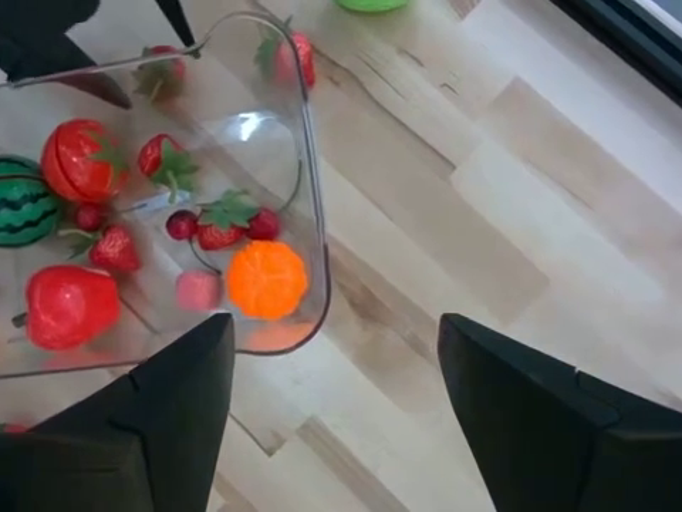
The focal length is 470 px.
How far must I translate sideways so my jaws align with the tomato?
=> 153mm to the left
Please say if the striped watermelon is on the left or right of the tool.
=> Left
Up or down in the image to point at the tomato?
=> Up
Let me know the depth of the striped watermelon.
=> About 288mm
